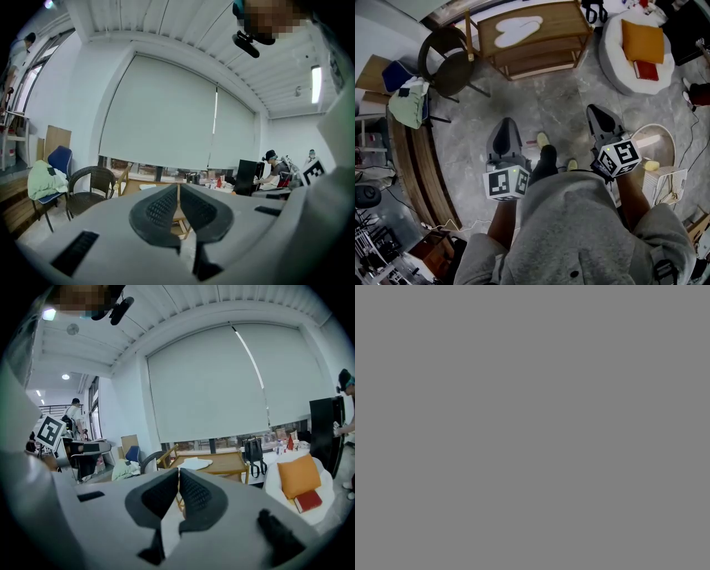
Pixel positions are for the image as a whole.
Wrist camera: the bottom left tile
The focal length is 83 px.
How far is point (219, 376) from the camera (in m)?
1.01
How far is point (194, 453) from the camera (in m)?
1.58
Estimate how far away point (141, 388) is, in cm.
134.8
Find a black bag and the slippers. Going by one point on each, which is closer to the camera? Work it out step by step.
Black bag: pixel (252, 450), depth ≈ 83.4 cm
Slippers: pixel (196, 464), depth ≈ 70.5 cm
Compare the depths: 70.5 < 83.4
Closer to the camera: slippers
